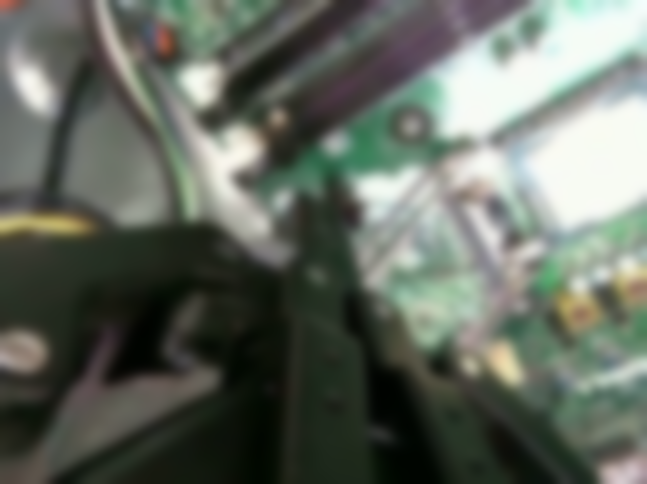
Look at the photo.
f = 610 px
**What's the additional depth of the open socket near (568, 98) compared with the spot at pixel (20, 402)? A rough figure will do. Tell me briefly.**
Approximately 11 cm.

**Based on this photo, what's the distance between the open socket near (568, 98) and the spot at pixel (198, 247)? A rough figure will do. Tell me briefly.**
approx 12 cm

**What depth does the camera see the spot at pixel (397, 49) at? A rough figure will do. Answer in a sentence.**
It's roughly 17 cm from the lens.

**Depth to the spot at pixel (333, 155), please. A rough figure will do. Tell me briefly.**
Approximately 18 cm.

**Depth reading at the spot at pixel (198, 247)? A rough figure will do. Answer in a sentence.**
I'd say 11 cm.

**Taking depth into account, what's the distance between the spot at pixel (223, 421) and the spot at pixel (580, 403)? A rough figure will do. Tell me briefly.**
Estimated: 19 cm.

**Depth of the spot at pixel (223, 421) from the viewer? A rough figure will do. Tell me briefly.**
Roughly 8 cm from the viewpoint.

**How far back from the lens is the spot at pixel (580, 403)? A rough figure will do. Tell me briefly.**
23 cm, roughly.

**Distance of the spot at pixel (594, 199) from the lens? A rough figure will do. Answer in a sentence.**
Its depth is about 18 cm.

